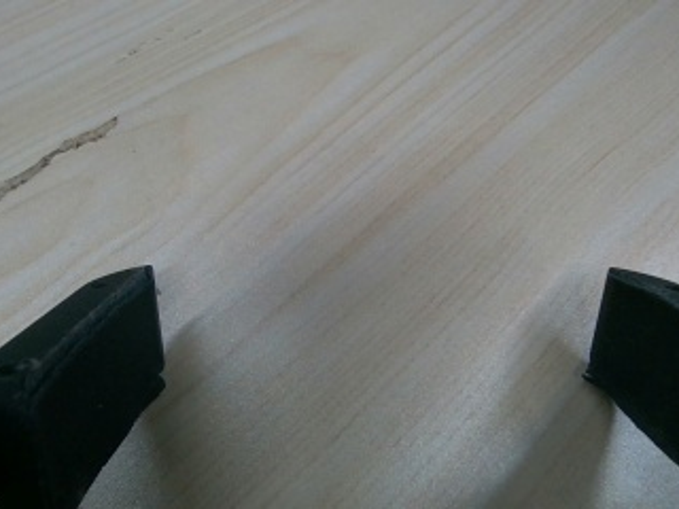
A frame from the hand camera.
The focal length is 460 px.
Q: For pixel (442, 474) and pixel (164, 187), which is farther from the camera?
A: Pixel (164, 187).
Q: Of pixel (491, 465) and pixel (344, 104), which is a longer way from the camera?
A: Pixel (344, 104).
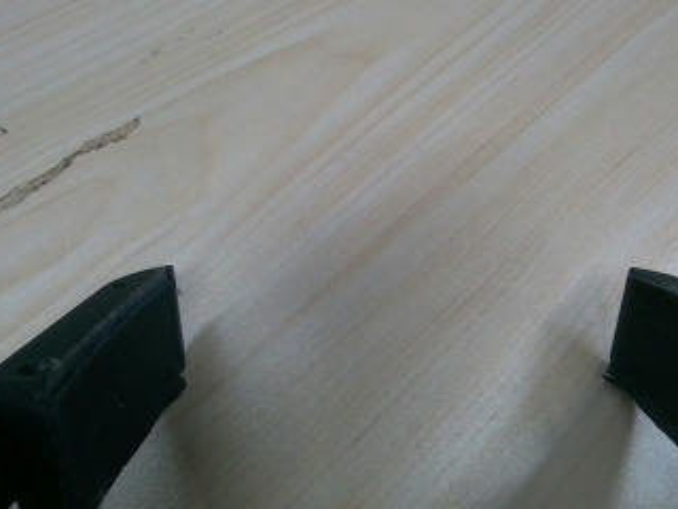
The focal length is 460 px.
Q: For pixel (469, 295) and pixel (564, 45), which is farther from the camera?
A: Pixel (564, 45).
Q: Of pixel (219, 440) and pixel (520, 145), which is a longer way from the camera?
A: Pixel (520, 145).
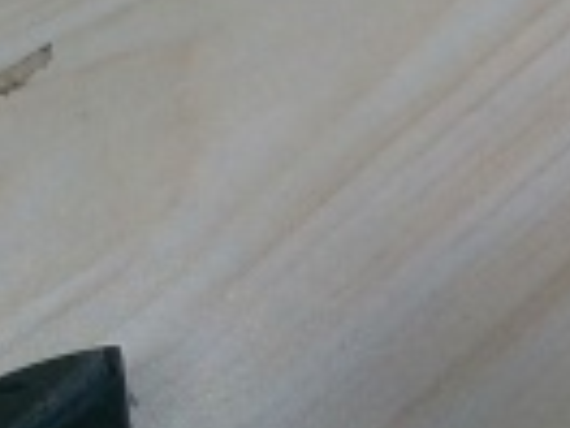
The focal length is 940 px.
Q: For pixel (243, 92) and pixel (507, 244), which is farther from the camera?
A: Pixel (243, 92).
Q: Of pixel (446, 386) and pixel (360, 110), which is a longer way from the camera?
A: Pixel (360, 110).
